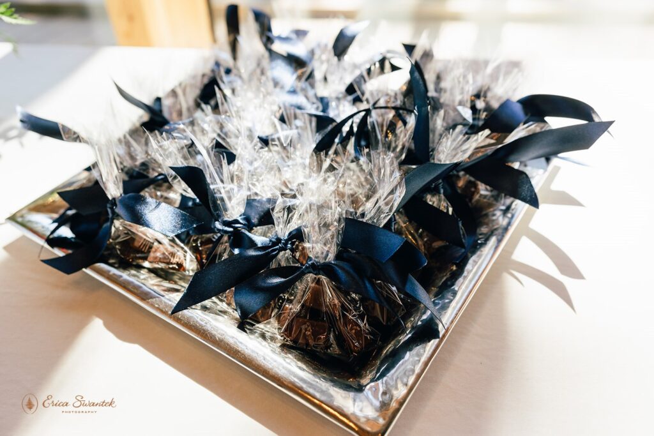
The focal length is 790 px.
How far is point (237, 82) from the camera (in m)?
0.614
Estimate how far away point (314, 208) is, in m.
0.435
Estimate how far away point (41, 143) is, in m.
0.626
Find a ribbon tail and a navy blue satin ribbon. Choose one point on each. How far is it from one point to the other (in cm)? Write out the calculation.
Ribbon tail: pixel (552, 142), depth ≈ 48.5 cm
Navy blue satin ribbon: pixel (346, 269), depth ≈ 42.0 cm
Gap across the image ≈ 14.8 cm
Depth gap = 48.5 − 42.0 = 6.5 cm
Straight-line distance = √(gap across the image² + depth gap²) = √(14.8² + 6.5²) = 16.2 cm
